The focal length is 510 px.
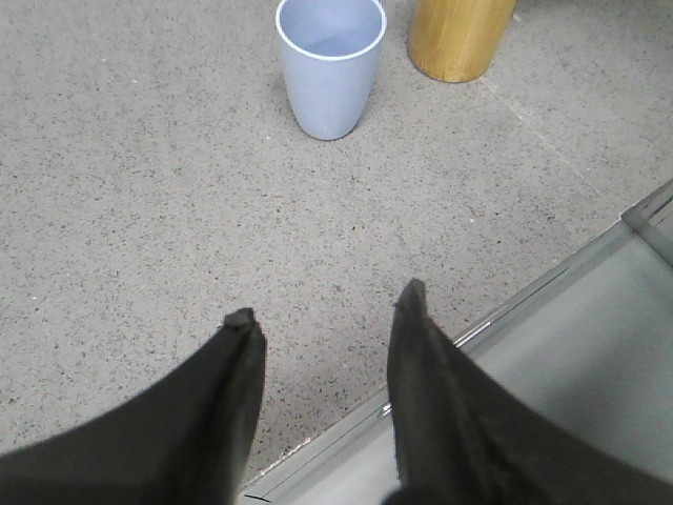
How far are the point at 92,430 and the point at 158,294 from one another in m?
0.322

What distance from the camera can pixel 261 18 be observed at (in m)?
0.518

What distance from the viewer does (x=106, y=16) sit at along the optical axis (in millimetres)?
510

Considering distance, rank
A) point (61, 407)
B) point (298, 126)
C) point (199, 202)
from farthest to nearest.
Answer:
1. point (298, 126)
2. point (199, 202)
3. point (61, 407)

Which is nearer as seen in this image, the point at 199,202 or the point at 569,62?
the point at 199,202

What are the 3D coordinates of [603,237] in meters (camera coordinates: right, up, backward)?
(0.215, -0.007, -0.421)

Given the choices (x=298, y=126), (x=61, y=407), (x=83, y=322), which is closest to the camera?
(x=61, y=407)

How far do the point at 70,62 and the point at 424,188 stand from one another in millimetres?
343

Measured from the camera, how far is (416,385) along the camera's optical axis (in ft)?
0.341

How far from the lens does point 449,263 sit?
1.305 ft

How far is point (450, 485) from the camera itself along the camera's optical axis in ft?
0.266

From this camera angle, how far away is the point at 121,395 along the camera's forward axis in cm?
34.2

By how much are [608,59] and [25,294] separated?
551 millimetres

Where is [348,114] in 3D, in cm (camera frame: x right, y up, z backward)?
(0.9, 9.2, -41.3)

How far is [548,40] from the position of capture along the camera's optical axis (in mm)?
520

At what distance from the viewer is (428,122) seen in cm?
46.3

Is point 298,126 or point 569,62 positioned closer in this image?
point 298,126

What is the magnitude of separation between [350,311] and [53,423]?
20.6cm

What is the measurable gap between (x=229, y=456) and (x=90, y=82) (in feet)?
1.514

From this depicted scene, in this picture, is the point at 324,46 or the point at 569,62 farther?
the point at 569,62

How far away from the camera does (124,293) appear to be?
37.6 cm

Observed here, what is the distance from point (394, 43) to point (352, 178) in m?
0.164

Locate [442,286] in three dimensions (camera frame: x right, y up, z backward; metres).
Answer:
(0.079, -0.043, -0.388)
